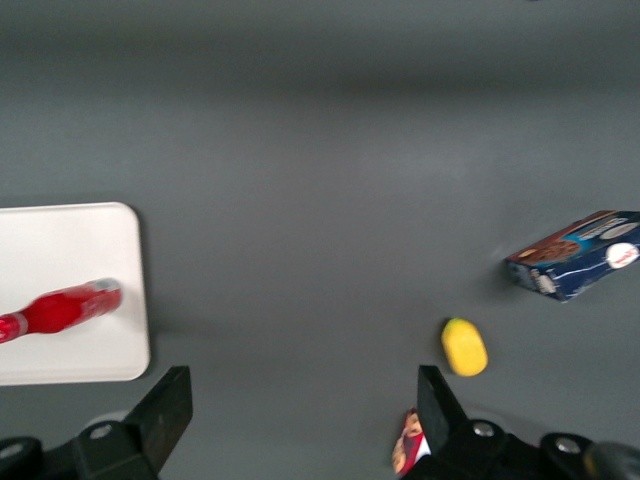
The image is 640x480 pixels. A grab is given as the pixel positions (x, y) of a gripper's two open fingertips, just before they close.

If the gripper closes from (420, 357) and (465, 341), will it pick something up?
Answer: No

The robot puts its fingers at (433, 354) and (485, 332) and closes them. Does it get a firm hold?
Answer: Yes

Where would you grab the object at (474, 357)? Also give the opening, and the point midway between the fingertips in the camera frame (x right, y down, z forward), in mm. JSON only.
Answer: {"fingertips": [[437, 352], [482, 336]], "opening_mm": 69, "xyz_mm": [196, 150, 555]}

